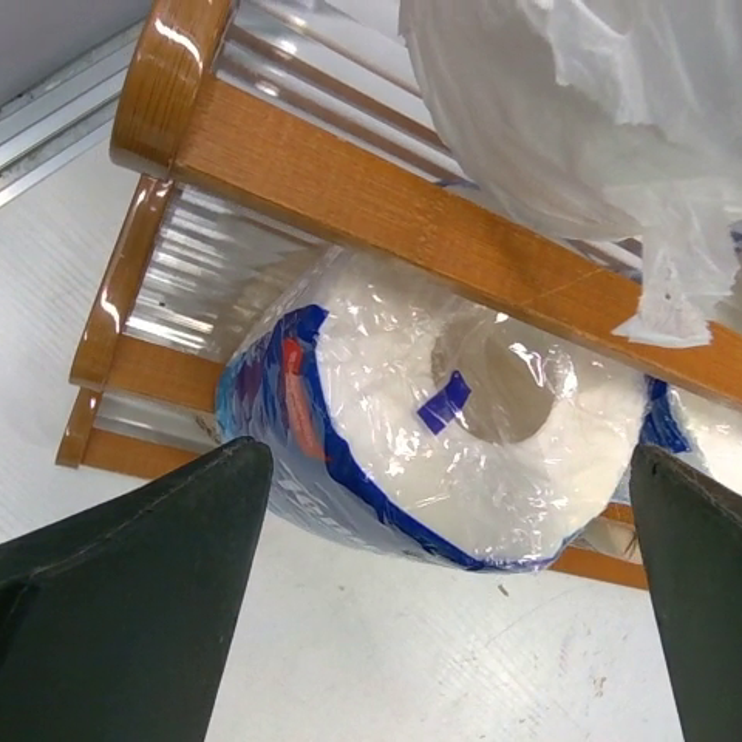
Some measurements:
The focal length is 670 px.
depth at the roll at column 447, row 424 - 173 mm
